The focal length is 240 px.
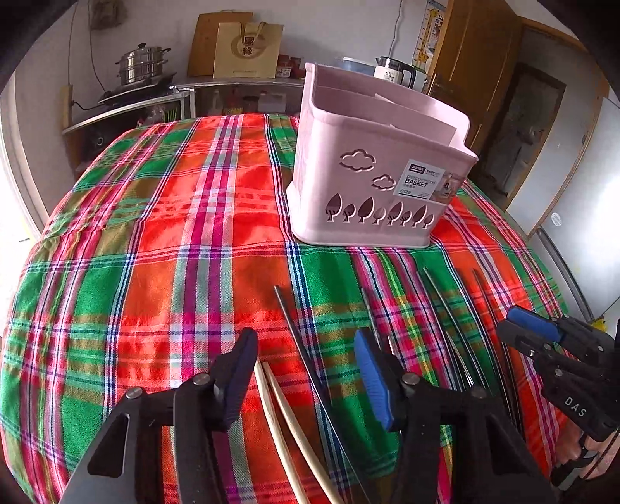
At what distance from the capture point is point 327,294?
0.169 m

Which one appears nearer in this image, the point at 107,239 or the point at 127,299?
the point at 127,299

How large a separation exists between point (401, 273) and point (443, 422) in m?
0.148

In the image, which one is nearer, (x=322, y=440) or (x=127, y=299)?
(x=322, y=440)

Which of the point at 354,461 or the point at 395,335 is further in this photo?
the point at 395,335

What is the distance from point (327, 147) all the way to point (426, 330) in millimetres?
150

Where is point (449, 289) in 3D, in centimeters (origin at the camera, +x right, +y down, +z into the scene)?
(13.3, 1.7, 19.5)

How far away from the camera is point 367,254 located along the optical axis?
20.3 cm

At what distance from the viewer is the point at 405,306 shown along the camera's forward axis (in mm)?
173

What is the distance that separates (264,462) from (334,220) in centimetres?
17.8

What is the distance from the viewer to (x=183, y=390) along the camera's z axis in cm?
6.5

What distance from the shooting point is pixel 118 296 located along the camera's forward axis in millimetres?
134

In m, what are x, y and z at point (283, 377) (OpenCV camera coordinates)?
(-0.014, 0.062, 0.130)

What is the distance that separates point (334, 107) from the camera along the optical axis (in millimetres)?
150

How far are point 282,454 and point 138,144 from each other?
0.465 m

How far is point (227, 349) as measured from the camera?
0.436 feet

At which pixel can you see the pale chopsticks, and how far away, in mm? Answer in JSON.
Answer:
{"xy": [297, 432], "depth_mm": 108}

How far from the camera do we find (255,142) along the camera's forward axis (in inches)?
12.63
